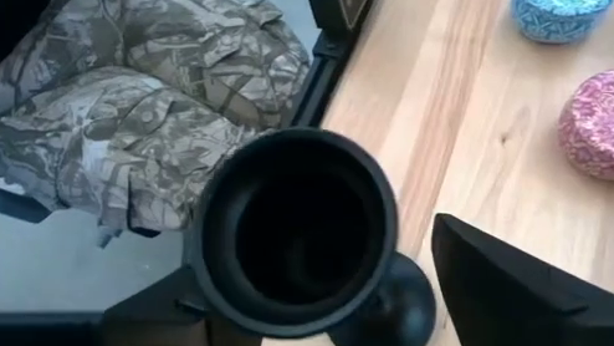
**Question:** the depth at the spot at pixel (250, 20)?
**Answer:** 52.7 centimetres

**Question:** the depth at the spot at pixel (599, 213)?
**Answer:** 23.4 centimetres

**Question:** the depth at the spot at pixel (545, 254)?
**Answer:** 23.3 centimetres

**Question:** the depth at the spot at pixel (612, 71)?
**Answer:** 22.8 centimetres

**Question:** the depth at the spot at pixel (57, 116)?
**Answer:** 51.9 centimetres

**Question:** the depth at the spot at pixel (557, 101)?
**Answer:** 26.5 centimetres

